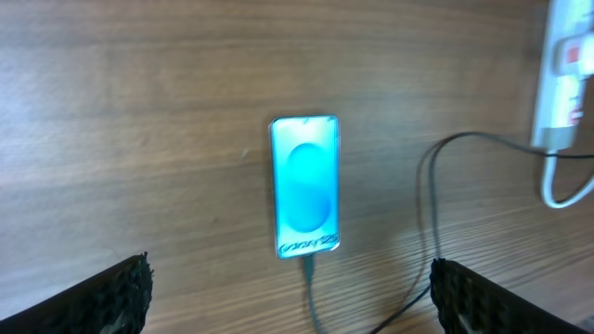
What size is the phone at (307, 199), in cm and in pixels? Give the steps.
Actual span ~ 14.4 cm
Endpoints: (303, 116), (310, 252)
Apparent span = sqrt((310 - 303)**2 + (252 - 116)**2) = 136 px
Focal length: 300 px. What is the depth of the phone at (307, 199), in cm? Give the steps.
Distance from the camera = focal length * actual span / apparent span = 300 * 14.4 / 136 = 31.8 cm
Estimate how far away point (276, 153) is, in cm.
29.0
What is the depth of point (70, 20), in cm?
22.0
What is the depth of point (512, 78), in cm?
40.0
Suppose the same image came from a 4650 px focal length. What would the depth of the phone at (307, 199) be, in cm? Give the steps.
Distance from the camera = focal length * actual span / apparent span = 4650 * 14.4 / 136 = 492.4 cm
